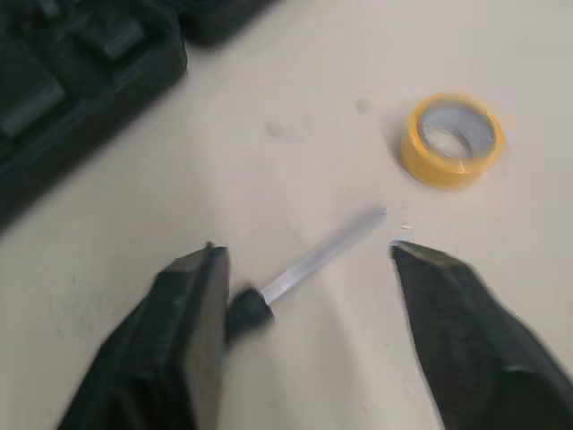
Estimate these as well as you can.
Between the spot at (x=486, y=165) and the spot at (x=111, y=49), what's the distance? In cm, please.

20.8

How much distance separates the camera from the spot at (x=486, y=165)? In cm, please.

15.8

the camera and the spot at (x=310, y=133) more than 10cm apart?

yes

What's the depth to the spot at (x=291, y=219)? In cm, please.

16.6

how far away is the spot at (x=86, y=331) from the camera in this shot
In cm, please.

15.1

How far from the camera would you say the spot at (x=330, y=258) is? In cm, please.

15.8

